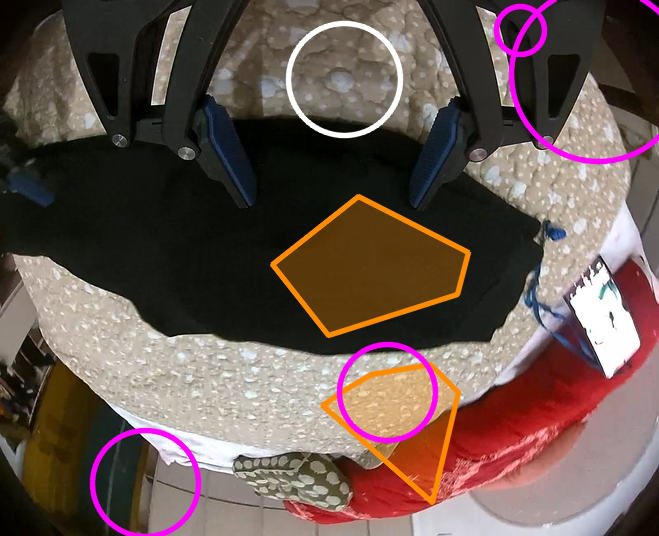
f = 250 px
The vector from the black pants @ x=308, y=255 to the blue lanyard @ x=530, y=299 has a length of 228mm.
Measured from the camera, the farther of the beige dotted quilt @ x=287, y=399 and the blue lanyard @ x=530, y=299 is the beige dotted quilt.
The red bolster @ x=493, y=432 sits 286mm from the camera.
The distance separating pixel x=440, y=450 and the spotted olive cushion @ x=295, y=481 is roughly 376mm.
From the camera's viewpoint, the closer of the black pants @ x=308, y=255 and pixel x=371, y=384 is the black pants @ x=308, y=255.
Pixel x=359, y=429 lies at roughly 401mm from the camera.
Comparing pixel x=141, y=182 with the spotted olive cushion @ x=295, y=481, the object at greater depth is the spotted olive cushion @ x=295, y=481.
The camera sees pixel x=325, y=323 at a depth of 155mm.
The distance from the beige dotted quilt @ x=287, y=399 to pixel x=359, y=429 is 195mm.
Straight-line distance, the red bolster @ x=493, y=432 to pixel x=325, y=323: 380mm.
